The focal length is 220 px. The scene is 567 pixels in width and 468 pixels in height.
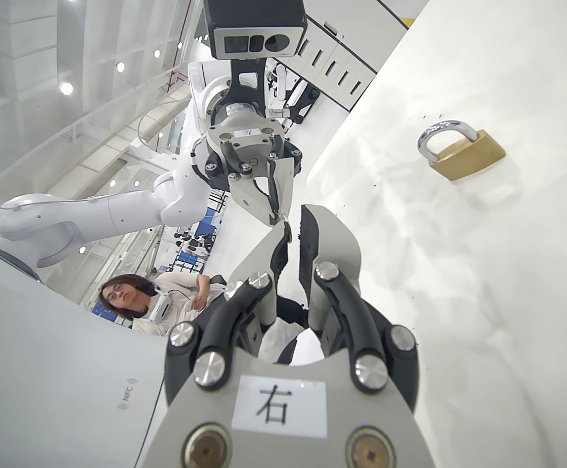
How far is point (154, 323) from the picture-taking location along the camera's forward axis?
4.486 feet

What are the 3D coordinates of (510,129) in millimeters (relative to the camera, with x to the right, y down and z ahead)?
(177, -81, 157)

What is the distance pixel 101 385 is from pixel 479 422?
407 mm

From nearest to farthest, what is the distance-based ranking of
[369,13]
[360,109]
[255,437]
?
[255,437] → [360,109] → [369,13]

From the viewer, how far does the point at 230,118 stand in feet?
0.663

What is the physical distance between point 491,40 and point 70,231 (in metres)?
0.680

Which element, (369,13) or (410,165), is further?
(369,13)

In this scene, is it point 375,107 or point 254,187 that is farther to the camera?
point 375,107

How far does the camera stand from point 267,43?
14.3cm

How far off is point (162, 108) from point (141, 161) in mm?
1432

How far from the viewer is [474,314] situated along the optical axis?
146 millimetres

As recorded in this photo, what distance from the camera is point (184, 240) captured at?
4949mm

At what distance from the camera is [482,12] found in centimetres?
20.4

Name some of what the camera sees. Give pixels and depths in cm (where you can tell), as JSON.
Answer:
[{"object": "brass padlock", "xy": [464, 155], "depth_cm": 16.4}, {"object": "key", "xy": [286, 217]}]

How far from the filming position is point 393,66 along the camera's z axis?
0.339 m

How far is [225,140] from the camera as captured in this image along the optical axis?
184 millimetres

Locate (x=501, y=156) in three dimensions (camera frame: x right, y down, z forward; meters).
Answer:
(0.165, -0.058, 0.156)

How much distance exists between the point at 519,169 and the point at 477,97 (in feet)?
0.307
